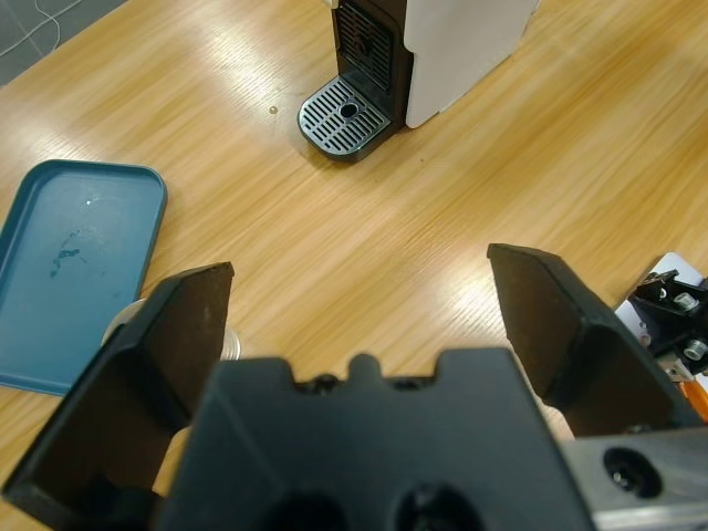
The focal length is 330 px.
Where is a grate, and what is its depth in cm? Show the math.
Location: (340, 121)
Edge pixels: (314, 142), (364, 97)
Span in pixels = √((364 − 314)² + (142 − 97)²) = 67 px
Physical span ≈ 7.5 cm
Distance = focal length × physical span / span in pixels = 330 × 7.5 / 67 = 36.9 cm
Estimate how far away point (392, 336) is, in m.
0.31
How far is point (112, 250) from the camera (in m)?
0.34
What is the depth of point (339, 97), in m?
0.35
